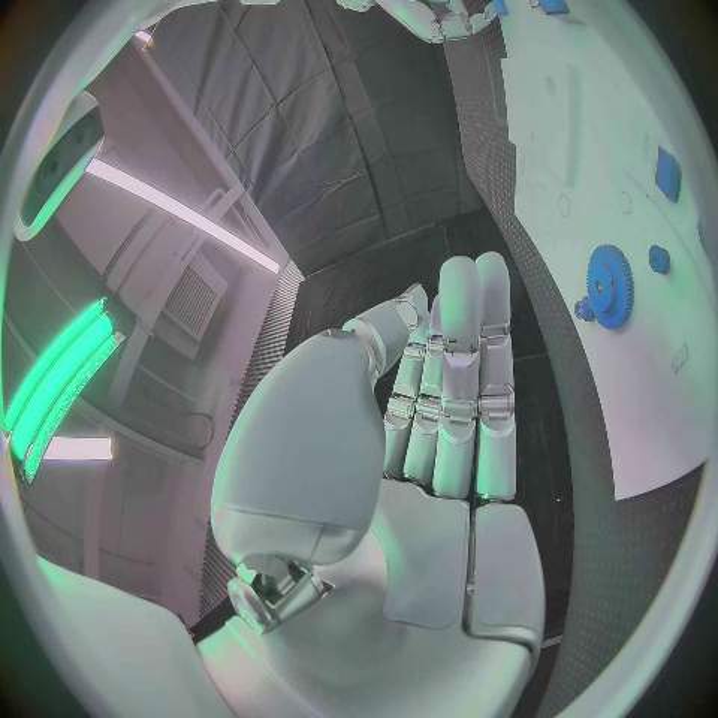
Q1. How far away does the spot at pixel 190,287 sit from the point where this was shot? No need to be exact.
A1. 1.34 m

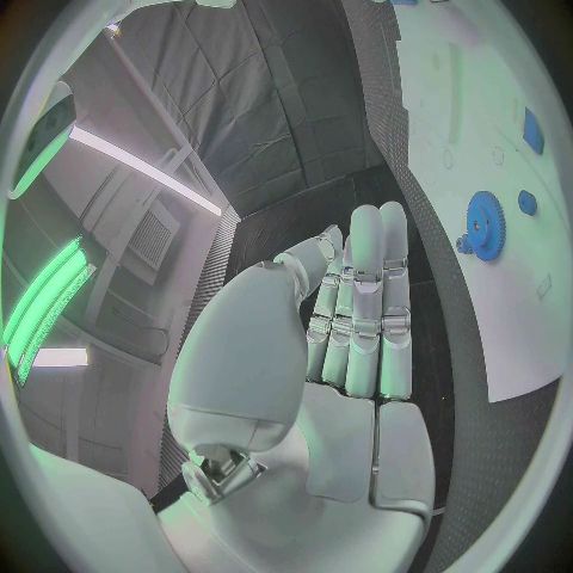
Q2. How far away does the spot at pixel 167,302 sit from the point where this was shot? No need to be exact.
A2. 1.38 m

